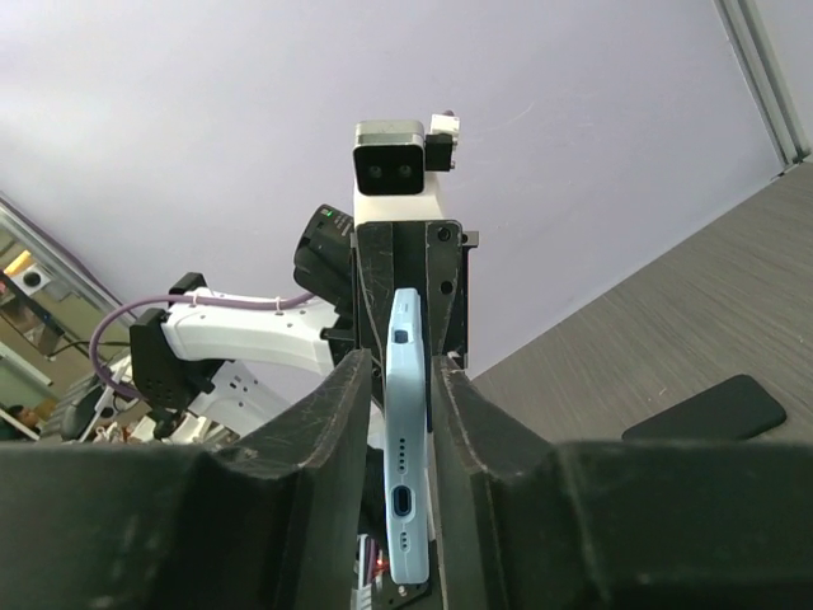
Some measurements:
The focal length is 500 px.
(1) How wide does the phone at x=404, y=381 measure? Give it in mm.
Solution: ~12 mm
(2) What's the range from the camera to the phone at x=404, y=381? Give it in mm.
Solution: ~151 mm
